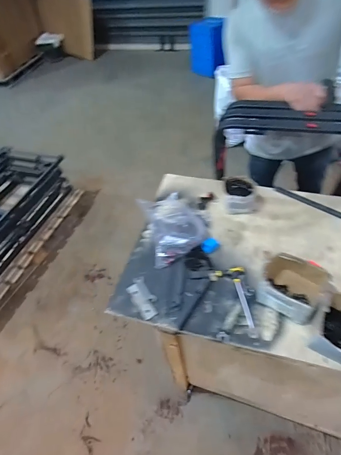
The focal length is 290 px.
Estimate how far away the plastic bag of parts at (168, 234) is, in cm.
94.6
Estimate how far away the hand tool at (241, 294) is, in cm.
79.8
